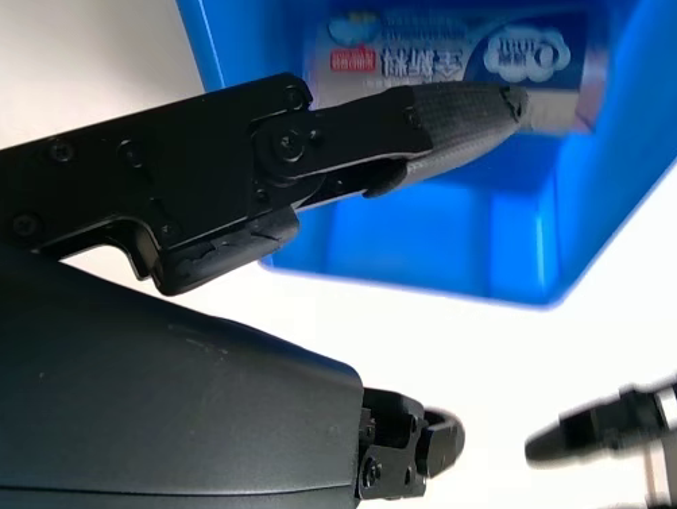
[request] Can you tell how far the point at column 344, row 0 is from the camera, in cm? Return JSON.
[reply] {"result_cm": 20.8}
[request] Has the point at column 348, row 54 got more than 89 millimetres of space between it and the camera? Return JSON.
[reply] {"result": true}
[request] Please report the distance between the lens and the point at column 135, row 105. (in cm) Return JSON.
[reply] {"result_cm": 27.8}
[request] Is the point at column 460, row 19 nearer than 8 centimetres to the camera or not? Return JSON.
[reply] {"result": false}
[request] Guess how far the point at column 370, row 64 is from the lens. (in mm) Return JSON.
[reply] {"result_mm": 200}
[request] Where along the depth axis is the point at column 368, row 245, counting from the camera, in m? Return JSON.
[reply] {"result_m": 0.270}
